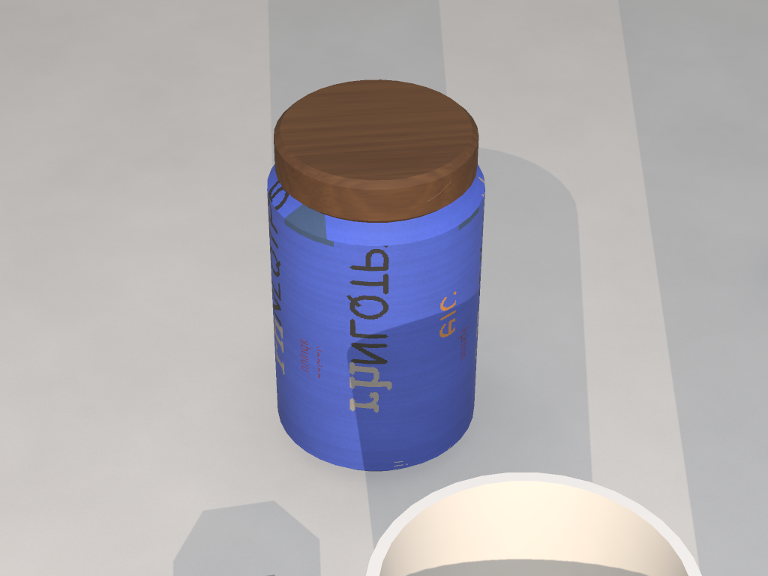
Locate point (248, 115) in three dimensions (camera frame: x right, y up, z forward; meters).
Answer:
(-0.061, 0.078, 0.718)

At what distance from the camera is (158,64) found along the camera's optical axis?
0.754 m

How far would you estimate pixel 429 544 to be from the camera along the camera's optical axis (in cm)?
38.0

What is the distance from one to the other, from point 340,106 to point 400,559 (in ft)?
0.571

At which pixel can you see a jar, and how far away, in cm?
[376,272], 47.7 cm

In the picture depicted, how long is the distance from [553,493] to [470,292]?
5.17 inches

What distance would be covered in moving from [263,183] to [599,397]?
0.612 feet

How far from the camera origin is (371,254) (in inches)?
18.62

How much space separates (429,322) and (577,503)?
0.405ft

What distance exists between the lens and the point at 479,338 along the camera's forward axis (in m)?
0.591

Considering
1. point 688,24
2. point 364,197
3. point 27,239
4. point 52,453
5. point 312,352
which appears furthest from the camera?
point 688,24

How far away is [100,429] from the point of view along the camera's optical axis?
0.551 m

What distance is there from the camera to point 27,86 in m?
0.738

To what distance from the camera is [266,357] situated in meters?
0.582

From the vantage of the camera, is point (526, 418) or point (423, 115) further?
point (526, 418)

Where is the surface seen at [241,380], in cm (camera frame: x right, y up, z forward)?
(-5.1, -3.3, 57.1)

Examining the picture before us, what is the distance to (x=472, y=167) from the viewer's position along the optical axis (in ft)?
1.577

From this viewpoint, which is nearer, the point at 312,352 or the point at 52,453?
the point at 312,352
